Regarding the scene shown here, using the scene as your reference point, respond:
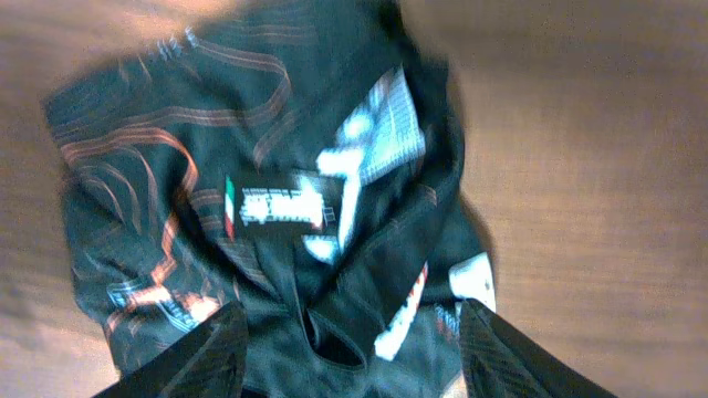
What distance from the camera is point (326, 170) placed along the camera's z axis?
0.198 meters

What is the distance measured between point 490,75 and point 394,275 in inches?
4.64

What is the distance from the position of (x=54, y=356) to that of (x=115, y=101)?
179 millimetres

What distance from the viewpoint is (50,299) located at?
0.236 metres

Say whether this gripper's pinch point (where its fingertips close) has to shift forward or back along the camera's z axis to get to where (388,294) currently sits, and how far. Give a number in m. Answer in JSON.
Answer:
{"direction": "forward", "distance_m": 0.098}

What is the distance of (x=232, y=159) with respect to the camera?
0.207 metres

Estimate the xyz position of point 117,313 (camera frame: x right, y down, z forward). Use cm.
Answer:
(-14.8, 7.4, 22.6)

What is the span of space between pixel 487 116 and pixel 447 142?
0.026m

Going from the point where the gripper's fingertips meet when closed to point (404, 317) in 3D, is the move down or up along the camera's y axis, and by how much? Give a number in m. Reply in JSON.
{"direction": "down", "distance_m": 0.033}

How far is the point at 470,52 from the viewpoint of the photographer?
18.8cm

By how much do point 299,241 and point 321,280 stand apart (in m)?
0.025

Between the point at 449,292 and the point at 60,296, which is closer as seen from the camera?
the point at 449,292

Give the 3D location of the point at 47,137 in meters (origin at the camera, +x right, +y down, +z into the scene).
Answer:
(-0.187, -0.037, 0.219)

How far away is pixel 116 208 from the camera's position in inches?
8.59

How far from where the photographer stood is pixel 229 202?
20.8 centimetres

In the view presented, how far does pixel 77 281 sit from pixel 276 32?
20.0 centimetres

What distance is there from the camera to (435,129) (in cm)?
19.0

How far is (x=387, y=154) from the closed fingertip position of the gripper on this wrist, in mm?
113

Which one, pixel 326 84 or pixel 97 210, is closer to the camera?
pixel 326 84

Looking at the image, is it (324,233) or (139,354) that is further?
(139,354)

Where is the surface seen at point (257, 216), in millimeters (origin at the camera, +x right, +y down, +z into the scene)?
(-54, 11, 207)

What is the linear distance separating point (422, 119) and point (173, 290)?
179 mm

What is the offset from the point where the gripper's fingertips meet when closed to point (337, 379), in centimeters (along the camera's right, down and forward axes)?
(-0.7, 7.4, 11.7)

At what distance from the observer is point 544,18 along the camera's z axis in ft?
0.597

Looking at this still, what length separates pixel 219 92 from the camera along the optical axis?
8.02 inches
